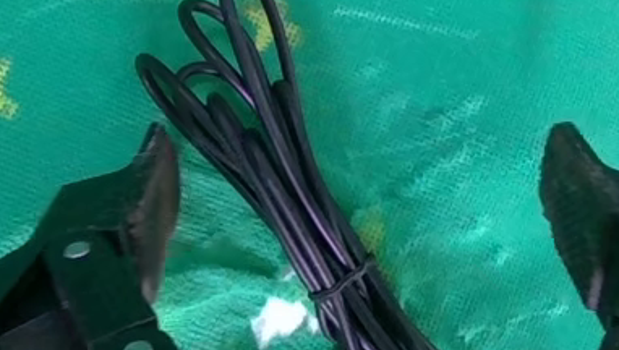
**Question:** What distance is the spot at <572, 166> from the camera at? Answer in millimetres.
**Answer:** Roughly 140mm from the viewpoint.

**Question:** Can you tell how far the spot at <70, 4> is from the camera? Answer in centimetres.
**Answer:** I'd estimate 16.4cm.

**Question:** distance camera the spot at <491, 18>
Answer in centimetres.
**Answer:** The depth is 18.2cm.

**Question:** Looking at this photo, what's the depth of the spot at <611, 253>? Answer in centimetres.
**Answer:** I'd estimate 12.2cm.

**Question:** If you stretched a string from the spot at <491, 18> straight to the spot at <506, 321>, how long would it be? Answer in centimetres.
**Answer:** My estimate is 7.9cm.

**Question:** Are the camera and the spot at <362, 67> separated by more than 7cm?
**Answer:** yes

